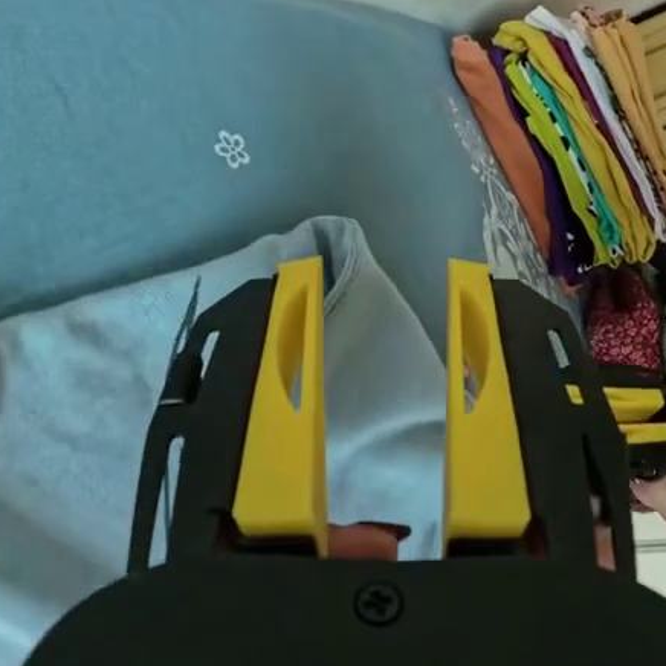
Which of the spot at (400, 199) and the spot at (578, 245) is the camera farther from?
The spot at (578, 245) lies farther out.
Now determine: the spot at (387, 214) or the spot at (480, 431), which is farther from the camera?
The spot at (387, 214).
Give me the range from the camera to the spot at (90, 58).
It's roughly 0.233 m from the lens.
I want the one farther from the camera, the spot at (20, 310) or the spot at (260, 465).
The spot at (20, 310) is farther.
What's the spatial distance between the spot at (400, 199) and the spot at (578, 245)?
I'd say 0.454 m.
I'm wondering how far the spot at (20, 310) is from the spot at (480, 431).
Roughly 0.230 m in a straight line.
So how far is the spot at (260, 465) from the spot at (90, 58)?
Roughly 0.304 m in a straight line.
